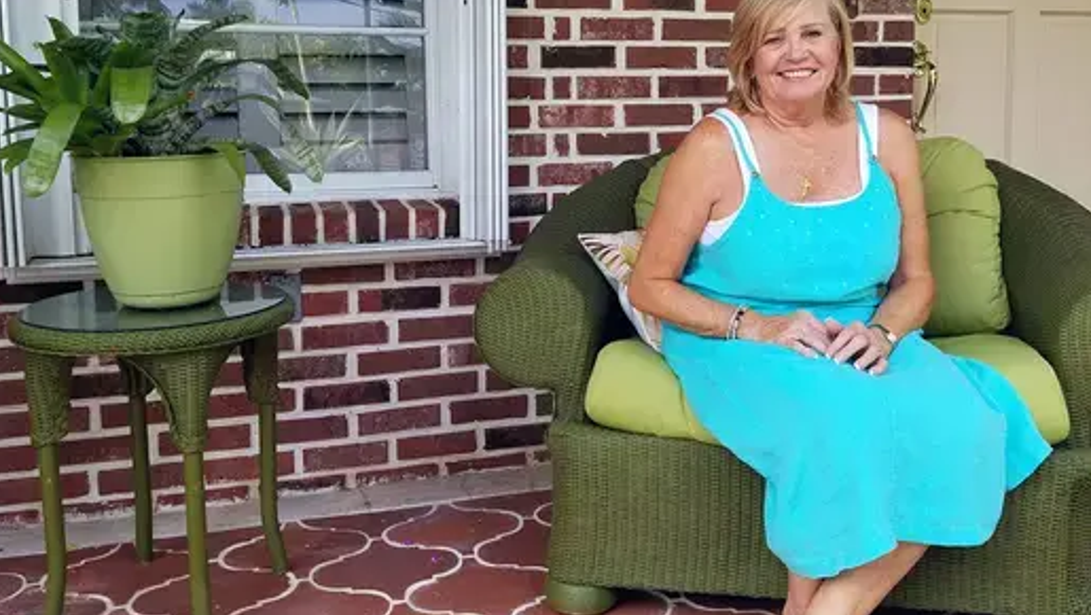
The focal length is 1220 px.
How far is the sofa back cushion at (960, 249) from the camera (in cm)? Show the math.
Opposite edges: (959, 138), (967, 335)
True size ≈ 38.3 cm
Apparent size = sqrt((967 - 959)^2 + (335 - 138)^2) = 197 px
Depth = focal length * true size / apparent size = 1220 * 38.3 / 197 = 237.2 cm
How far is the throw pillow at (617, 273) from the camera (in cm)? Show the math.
Opposite edges: (584, 233), (659, 352)
True size ≈ 26.5 cm
Apparent size = sqrt((659 - 584)^2 + (352 - 233)^2) = 141 px
Depth = focal length * true size / apparent size = 1220 * 26.5 / 141 = 229.3 cm
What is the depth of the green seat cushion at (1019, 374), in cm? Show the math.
Opposite edges: (942, 337), (1063, 442)
True size ≈ 26.9 cm
Apparent size = sqrt((1063 - 942)^2 + (442 - 337)^2) = 160 px
Depth = focal length * true size / apparent size = 1220 * 26.9 / 160 = 205.1 cm
